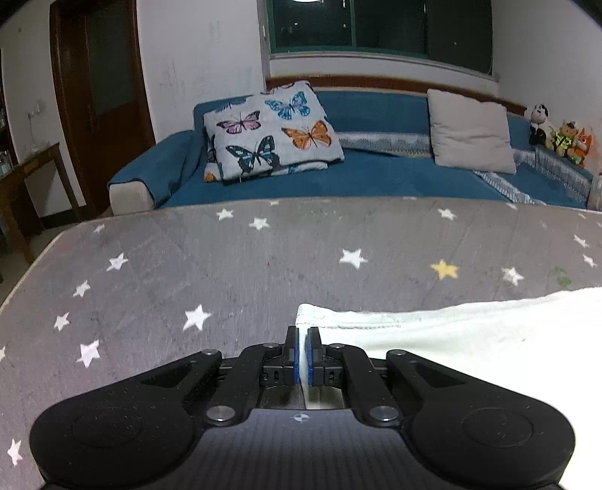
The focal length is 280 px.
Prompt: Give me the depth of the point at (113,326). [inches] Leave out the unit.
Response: 7.5

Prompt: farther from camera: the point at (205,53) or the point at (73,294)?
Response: point at (205,53)

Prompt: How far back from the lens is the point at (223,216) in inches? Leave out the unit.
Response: 12.3

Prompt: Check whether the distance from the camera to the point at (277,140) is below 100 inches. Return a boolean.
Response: True

